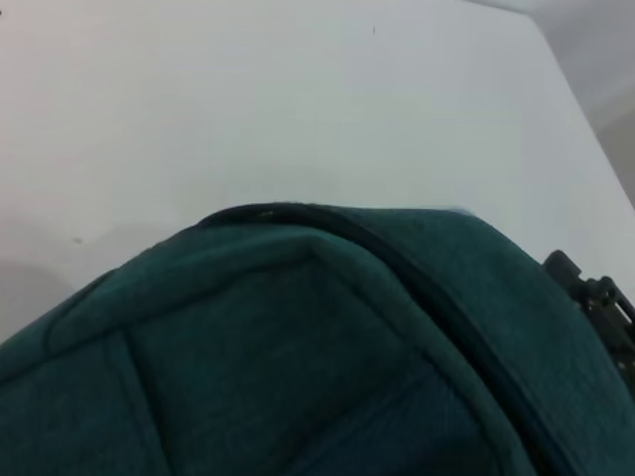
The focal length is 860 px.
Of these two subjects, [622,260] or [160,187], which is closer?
[160,187]

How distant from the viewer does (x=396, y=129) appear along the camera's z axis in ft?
1.91

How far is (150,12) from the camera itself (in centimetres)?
44.8

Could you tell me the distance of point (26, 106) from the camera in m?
0.36

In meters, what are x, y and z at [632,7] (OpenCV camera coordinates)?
(0.350, -0.256, 0.963)

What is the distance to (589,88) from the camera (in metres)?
1.25

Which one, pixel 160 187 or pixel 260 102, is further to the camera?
pixel 260 102

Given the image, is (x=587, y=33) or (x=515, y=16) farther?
(x=587, y=33)

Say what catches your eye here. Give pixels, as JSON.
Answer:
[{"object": "bag", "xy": [314, 423]}]

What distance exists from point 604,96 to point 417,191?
88.2cm

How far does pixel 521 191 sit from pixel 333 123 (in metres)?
0.22

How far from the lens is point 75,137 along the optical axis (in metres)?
0.38

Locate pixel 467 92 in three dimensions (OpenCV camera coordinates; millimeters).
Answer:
(120, -117, 692)

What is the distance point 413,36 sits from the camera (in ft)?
2.17

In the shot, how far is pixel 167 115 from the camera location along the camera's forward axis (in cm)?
42.4

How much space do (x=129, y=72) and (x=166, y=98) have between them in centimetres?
2.2

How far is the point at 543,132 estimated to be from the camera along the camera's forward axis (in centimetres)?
77.0

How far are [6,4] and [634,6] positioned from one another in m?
0.78
